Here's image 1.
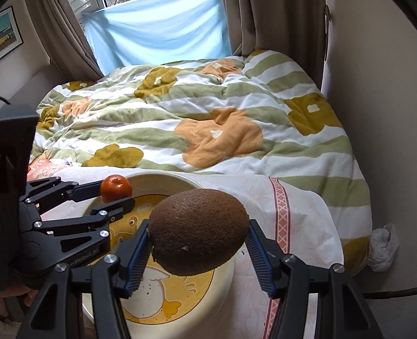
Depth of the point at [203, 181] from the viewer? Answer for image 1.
9.7 inches

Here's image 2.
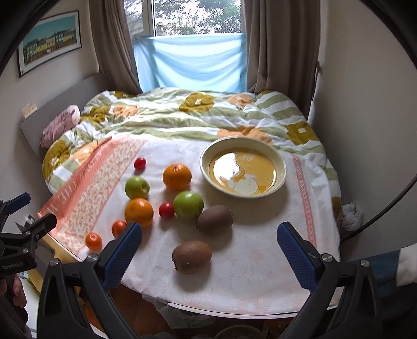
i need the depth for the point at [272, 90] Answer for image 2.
41.5 inches

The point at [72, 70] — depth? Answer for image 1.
41.2 inches

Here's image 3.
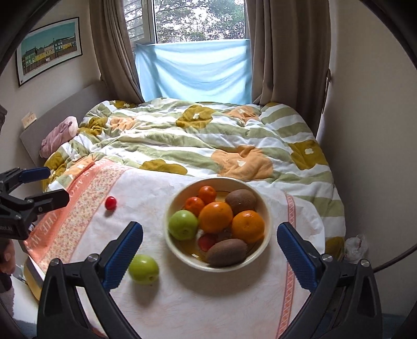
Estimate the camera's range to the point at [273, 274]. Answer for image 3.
8.8 inches

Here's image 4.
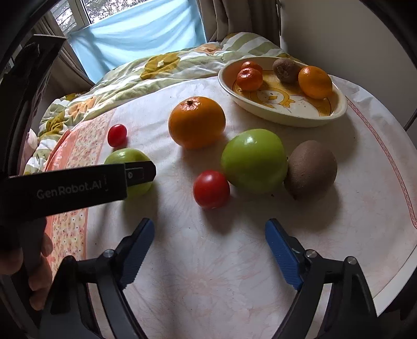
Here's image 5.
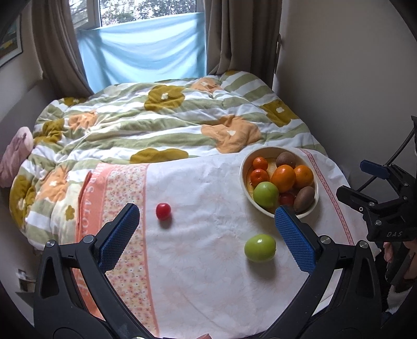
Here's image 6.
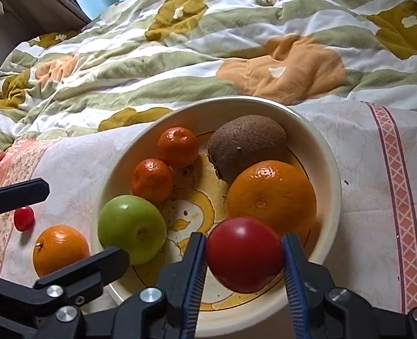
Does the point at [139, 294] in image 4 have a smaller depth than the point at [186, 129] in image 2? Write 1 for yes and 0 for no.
1

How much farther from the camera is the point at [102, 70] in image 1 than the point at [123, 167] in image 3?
30.0 inches

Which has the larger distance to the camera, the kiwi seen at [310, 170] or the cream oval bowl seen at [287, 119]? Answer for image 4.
The cream oval bowl

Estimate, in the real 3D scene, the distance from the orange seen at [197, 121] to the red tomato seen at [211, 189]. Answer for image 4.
2.5 inches

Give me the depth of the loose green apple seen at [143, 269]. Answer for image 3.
7.9 inches

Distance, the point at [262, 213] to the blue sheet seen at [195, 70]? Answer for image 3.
56.2 inches

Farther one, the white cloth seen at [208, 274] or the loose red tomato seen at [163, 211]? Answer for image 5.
The loose red tomato

